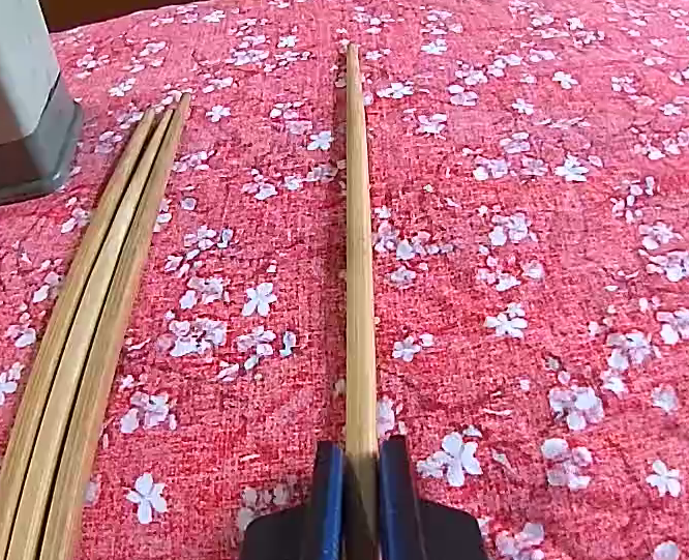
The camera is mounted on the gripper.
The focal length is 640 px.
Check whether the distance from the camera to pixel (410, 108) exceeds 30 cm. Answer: no
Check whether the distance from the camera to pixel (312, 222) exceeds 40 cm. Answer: no
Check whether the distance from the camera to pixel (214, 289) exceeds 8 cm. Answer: yes
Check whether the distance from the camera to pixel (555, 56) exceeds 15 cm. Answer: yes
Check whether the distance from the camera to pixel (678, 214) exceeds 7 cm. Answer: yes
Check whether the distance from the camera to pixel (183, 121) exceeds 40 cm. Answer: no
